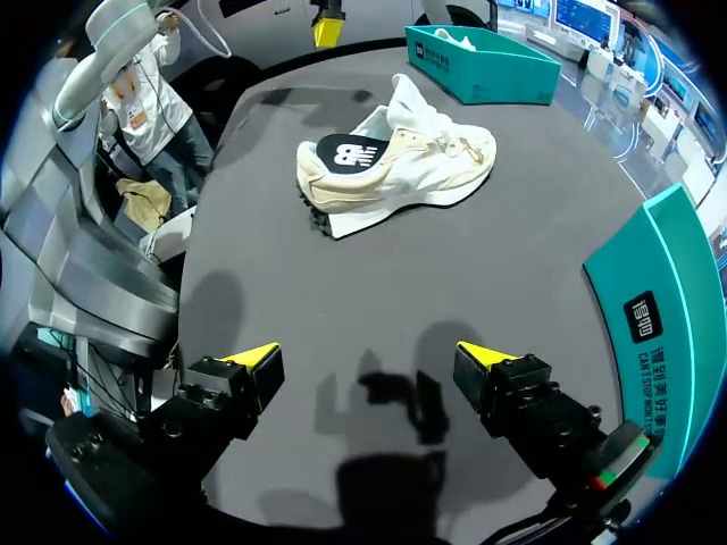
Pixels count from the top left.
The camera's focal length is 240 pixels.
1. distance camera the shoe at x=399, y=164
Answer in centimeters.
24.2cm.
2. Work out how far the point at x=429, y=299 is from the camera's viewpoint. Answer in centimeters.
26.0cm.
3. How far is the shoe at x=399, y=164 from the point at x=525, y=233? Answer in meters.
0.193m.
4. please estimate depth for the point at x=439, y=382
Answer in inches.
8.6in.
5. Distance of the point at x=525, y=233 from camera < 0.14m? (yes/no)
No.
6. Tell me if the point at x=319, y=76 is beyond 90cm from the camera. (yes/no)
No.
